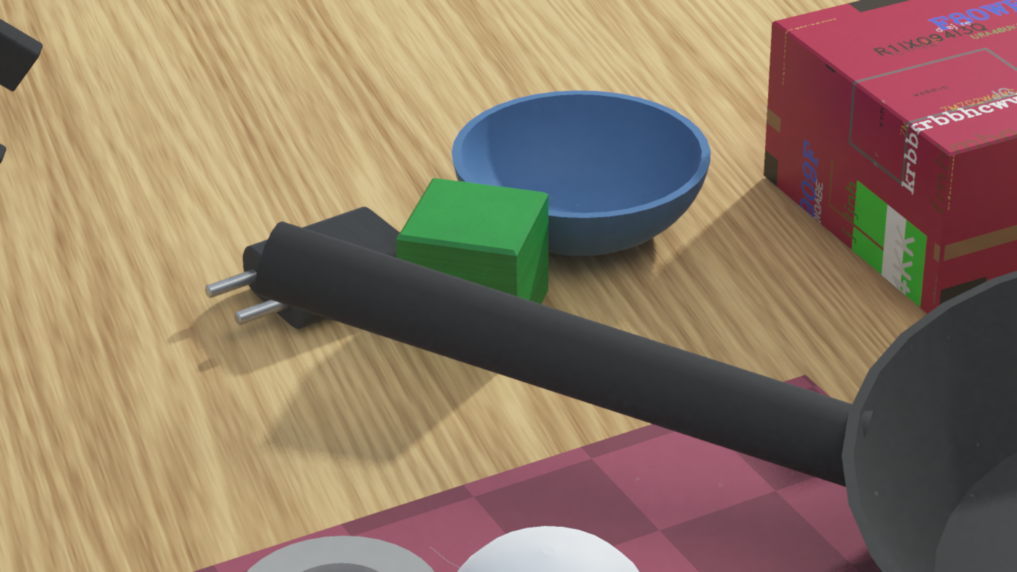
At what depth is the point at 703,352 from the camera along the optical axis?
79.5cm

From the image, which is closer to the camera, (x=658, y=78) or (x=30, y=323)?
(x=30, y=323)

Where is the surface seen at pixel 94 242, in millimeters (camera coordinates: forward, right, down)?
(852, -138, -14)

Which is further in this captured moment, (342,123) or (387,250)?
(342,123)

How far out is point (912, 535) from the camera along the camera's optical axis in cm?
68.9

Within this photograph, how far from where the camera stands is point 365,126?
919 mm

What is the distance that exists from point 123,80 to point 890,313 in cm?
31.0

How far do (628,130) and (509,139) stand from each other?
41mm

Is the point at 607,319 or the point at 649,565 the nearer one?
the point at 649,565

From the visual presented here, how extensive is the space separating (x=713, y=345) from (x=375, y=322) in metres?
0.14

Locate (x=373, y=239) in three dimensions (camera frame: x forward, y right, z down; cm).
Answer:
(81.9, -4.3, -1.5)

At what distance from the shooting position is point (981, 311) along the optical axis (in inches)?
28.99

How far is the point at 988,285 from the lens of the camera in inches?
29.13

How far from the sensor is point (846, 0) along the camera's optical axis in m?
1.00

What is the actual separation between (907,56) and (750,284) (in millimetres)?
90

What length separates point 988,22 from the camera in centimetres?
85.1

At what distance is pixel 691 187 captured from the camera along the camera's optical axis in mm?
824
